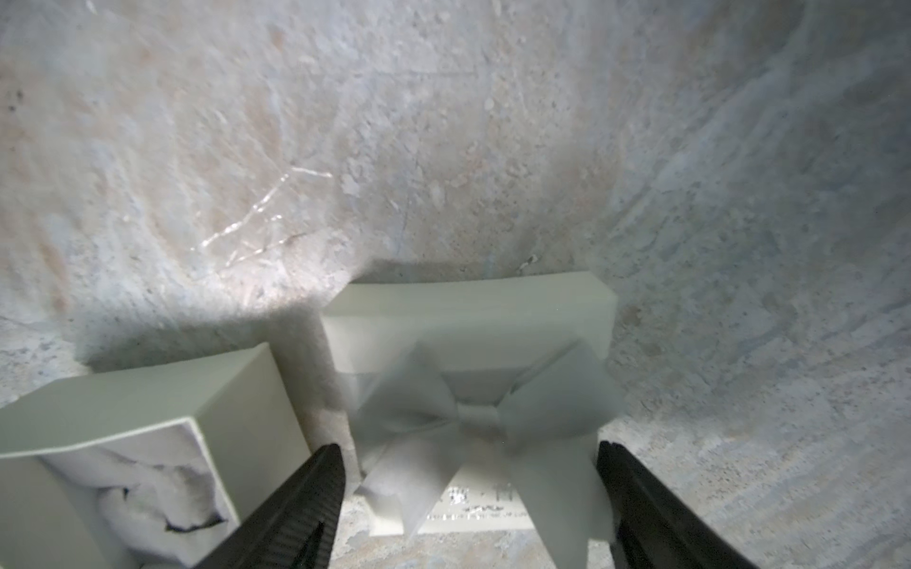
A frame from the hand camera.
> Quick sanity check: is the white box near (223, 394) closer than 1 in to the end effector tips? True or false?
False.
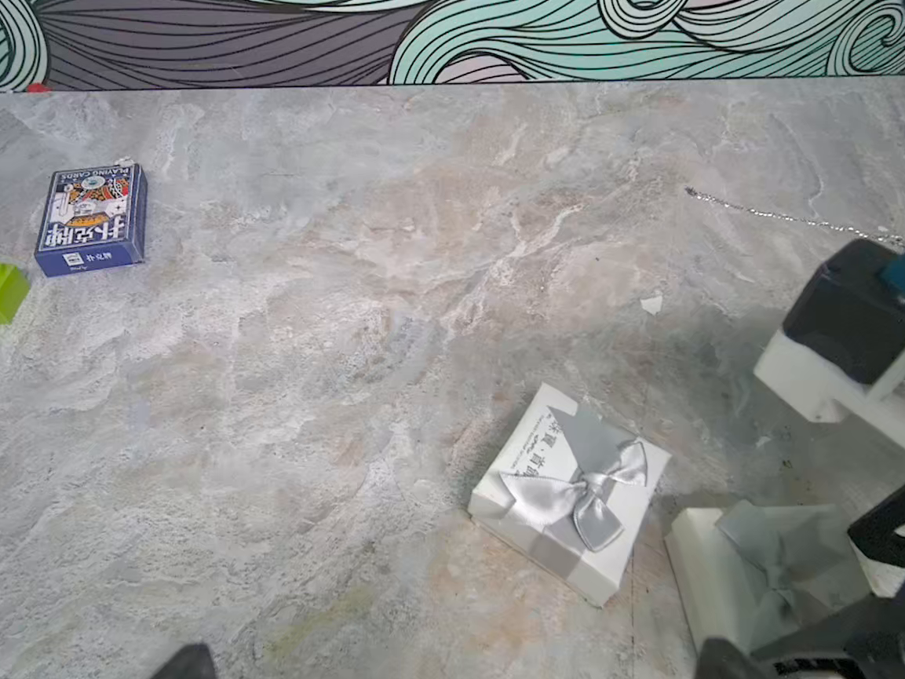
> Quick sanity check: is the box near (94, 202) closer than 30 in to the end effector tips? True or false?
True.
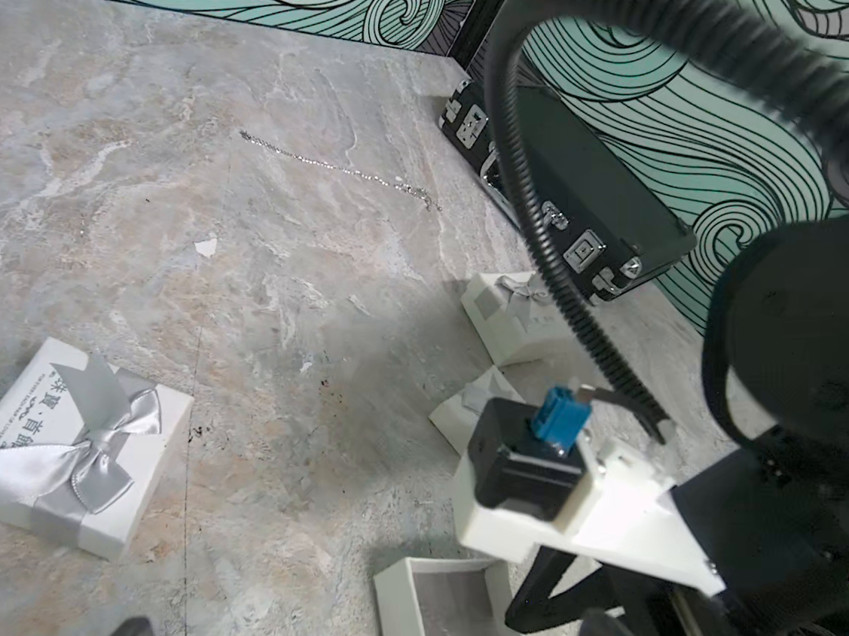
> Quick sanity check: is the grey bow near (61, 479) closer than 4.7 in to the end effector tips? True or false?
False.
